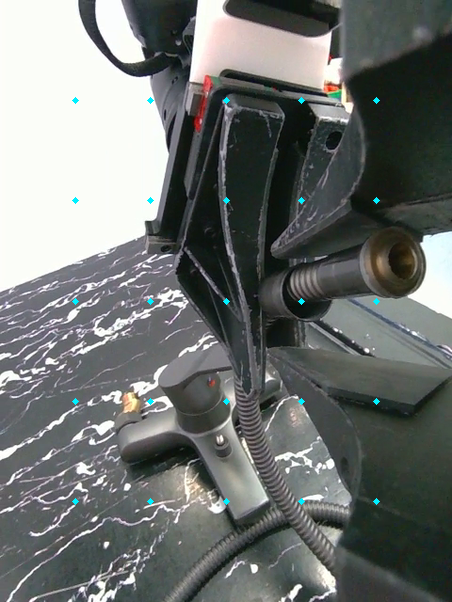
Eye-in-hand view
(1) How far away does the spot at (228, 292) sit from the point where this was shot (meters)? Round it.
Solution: Around 0.17 metres.
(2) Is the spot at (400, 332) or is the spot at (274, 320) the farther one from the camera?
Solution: The spot at (400, 332) sits farther back.
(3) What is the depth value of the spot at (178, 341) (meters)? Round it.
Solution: Roughly 0.50 metres from the viewpoint.
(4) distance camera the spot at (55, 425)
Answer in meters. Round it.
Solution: It's roughly 0.41 metres from the lens.
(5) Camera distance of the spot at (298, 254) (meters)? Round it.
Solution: Depth: 0.14 metres.
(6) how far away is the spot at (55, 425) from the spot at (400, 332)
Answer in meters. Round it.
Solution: ~0.42 metres
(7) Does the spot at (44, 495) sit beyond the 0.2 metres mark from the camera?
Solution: Yes
